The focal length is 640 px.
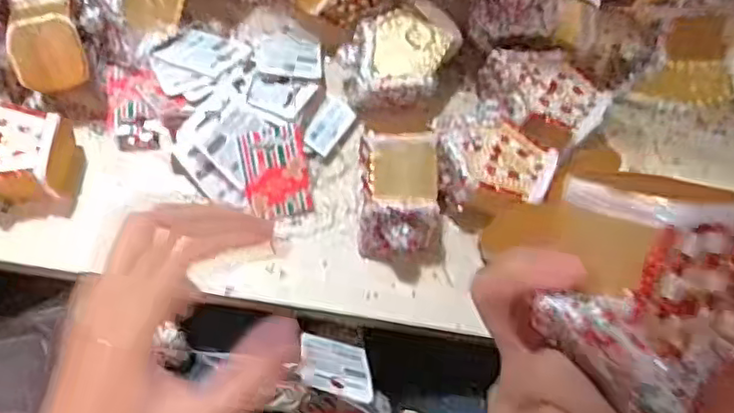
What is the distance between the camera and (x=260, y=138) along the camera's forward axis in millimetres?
410

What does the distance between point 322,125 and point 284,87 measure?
0.038 metres

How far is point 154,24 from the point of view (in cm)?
43.1

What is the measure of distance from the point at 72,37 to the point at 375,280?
256mm

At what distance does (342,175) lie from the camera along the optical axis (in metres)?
0.451

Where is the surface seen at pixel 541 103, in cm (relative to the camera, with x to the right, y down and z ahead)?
(11.3, -7.0, 44.3)

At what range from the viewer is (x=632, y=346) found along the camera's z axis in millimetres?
215

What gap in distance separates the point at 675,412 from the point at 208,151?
287 mm

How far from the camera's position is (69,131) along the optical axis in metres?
0.421

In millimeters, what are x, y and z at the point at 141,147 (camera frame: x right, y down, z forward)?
(-162, -42, 433)

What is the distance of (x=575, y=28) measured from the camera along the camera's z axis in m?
0.468

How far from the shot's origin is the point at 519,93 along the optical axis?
441mm

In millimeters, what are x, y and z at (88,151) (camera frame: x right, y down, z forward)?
(-197, -39, 423)

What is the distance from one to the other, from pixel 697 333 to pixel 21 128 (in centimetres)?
37.4

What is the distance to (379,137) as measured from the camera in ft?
1.260

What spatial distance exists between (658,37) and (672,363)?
0.302 metres

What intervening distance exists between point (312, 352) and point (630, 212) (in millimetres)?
254

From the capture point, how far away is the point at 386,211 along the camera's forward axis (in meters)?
0.387
